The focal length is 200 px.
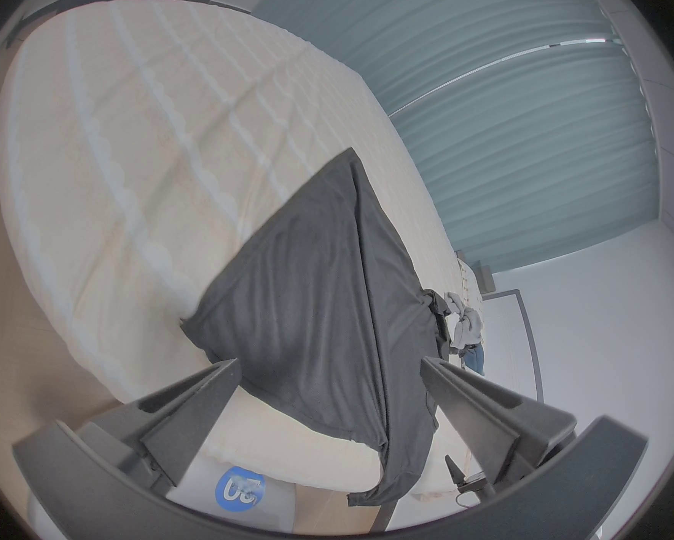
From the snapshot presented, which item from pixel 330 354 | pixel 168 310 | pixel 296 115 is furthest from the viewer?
pixel 296 115

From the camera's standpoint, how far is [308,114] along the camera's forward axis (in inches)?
11.53

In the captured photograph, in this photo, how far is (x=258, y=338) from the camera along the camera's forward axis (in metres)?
0.144

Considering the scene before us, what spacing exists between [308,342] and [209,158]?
197mm

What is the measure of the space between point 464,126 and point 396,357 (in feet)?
5.193

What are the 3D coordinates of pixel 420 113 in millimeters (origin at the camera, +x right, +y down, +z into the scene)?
(602, -1100, 1107)

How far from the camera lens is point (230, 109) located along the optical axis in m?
0.169

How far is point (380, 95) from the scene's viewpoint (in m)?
1.104

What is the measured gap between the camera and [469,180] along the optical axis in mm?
1276

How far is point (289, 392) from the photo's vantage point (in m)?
0.152

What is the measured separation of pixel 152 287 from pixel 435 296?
1.843 ft

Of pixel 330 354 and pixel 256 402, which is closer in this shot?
pixel 256 402

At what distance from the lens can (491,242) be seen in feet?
4.971

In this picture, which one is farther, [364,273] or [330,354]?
[364,273]

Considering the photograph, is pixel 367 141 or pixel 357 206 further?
pixel 367 141

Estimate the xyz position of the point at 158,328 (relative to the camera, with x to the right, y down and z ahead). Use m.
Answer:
(-0.114, 0.039, 0.096)

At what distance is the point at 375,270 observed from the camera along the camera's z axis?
1.001ft

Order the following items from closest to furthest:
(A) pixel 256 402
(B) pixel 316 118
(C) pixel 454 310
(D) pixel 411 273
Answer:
(A) pixel 256 402, (B) pixel 316 118, (D) pixel 411 273, (C) pixel 454 310

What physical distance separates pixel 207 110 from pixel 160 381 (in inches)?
9.85

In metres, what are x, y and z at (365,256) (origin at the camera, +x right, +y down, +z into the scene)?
(0.042, -0.020, 0.291)

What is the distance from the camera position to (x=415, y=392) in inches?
13.42

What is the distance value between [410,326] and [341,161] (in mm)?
333

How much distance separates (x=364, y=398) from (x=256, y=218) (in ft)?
0.791
